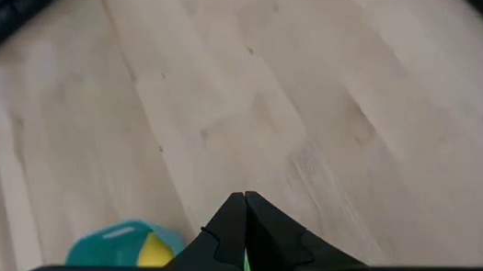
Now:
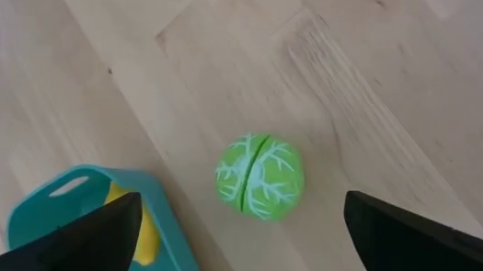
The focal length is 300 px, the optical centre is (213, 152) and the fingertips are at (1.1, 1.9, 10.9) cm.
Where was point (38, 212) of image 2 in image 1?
[91, 248]
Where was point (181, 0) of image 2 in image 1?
[223, 110]
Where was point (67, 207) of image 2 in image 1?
[112, 247]
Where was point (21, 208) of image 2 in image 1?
[80, 243]
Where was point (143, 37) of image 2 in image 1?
[191, 129]
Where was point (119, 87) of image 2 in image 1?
[165, 162]
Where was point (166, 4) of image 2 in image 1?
[212, 110]
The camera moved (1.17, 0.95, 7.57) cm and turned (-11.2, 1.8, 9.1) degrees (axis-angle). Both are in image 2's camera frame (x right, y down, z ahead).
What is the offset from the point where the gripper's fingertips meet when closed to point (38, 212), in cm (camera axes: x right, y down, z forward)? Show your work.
Match in image 1: (91, 248)
Lens distortion: small
Without the rotation = (91, 248) rotated by (11.2, -1.8, -9.1) degrees = (98, 205)
Shift in x = 98 − 38 = 60 px
Pixels from centre = 98 − 213 = -115 px
Depth = (focal length × move right − pixels from centre × move ahead) / shift = (300 × 1.17 − (-115) × 7.57) / 60 = (351 − (-870.55)) / 60 = 1221.55 / 60 = 20.4 cm
Right of the camera ≈ -12.1 cm
Down from the camera ≈ 4.1 cm
From the fingertips = (right, down, depth) − fingertips = (-12.1, 4.1, 20.4) − (1.1, 1.9, 10.9) = (-13.2, 2.2, 9.5) cm
If I closed now, would that point be between the fingertips? no
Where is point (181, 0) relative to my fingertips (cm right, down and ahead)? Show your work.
Match in image 1: (223, 110)
Lens distortion: small
Without the rotation = (223, 110) rotated by (11.2, -1.8, -9.1) degrees = (202, 48)
Shift in y = 48 − 0 = 48 px
Pixels from centre = 48 − 152 = -104 px
Depth = (focal length × move down − pixels from centre × move ahead) / shift = (300 × 0.95 − (-104) × 7.57) / 48 = (285 − (-787.28)) / 48 = 1072.28 / 48 = 22.3 cm
Right of the camera = (x − centre x) × depth / focal length = (181 − 213) × 22.3 / 300 = -2.4 cm
Down from the camera = (y − centre y) × depth / focal length = (0 − 152) × 22.3 / 300 = -11.3 cm
From the fingertips = (right, down, depth) − fingertips = (-2.4, -11.3, 22.3) − (1.1, 1.9, 10.9) = (-3.5, -13.2, 11.4) cm
If I closed now, would that point be between the fingertips? no
